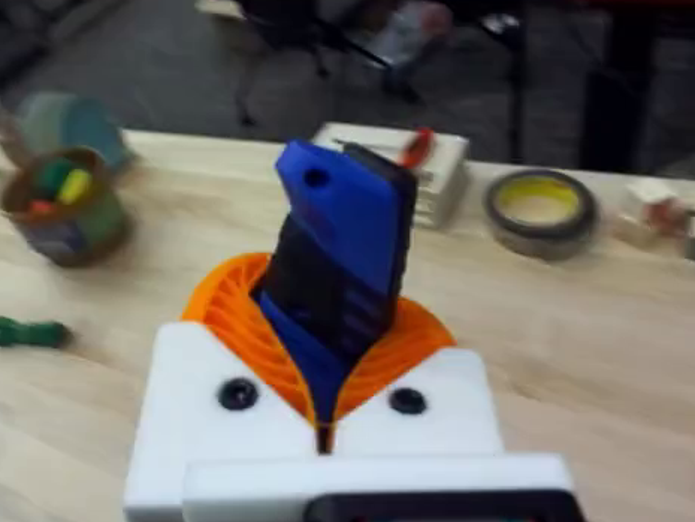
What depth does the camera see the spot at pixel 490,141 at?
219.7 cm.
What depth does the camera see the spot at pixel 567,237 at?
55.3 cm.
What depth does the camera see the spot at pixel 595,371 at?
47.5 cm.
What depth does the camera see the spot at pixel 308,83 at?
281.4 cm.
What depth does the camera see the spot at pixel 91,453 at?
49.1 cm.
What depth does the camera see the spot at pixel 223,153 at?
81.4 cm.
